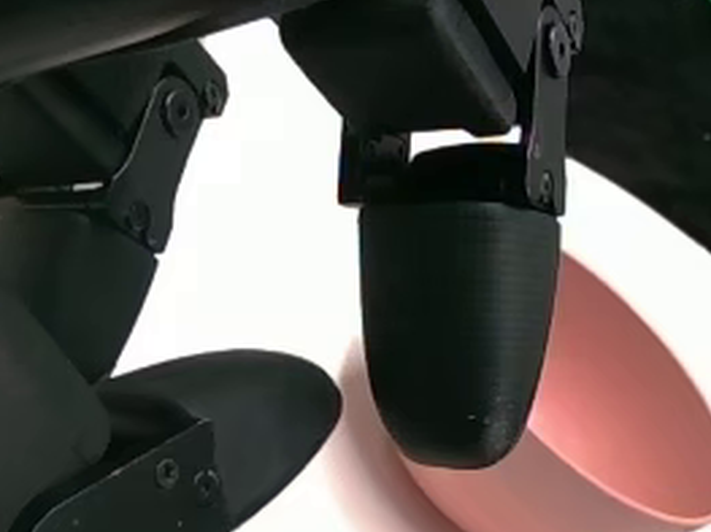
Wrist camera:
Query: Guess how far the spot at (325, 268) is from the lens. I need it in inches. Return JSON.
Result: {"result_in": 14.7}
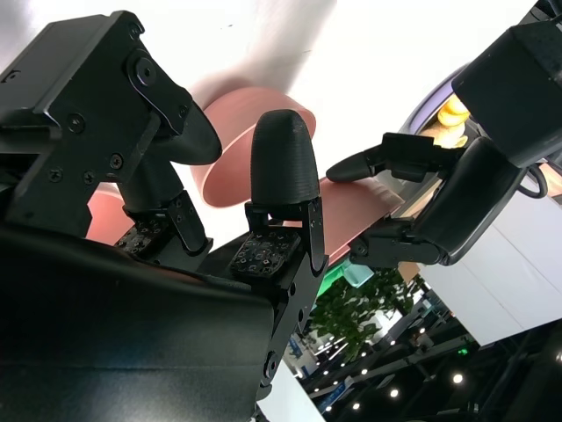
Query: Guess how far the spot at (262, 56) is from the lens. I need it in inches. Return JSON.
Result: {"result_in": 11.3}
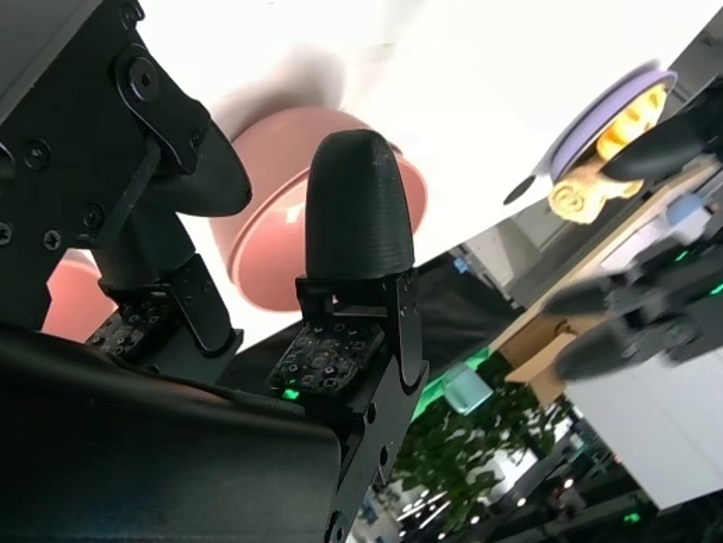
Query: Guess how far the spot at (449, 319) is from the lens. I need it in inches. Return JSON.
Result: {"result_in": 44.4}
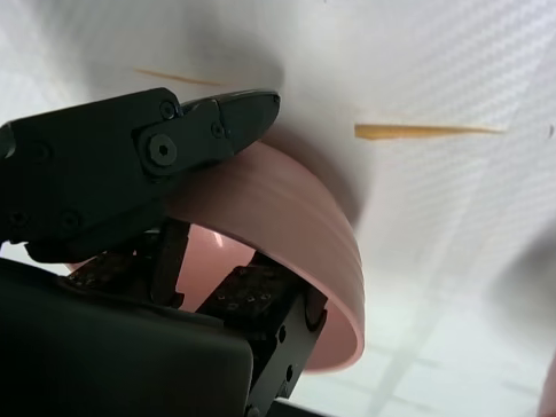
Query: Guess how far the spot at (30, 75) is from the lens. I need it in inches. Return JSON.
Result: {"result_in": 7.9}
